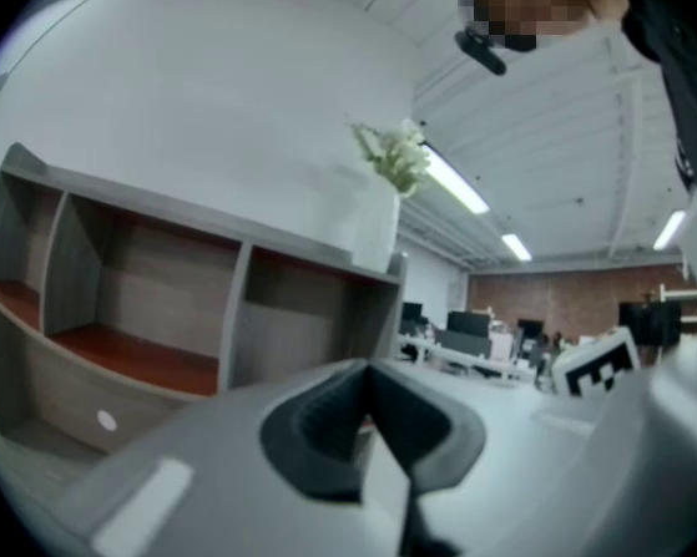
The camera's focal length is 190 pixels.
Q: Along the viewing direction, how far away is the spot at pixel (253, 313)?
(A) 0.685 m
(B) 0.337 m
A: B
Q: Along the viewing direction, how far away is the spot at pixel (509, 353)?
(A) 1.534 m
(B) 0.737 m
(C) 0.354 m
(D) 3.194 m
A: A
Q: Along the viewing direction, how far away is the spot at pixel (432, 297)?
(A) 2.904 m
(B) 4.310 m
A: B
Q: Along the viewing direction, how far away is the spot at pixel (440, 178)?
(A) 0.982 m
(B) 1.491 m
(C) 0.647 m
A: B
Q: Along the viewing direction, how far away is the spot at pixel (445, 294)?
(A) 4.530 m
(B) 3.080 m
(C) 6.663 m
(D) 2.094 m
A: A
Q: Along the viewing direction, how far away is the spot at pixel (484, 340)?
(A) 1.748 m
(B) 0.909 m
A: A
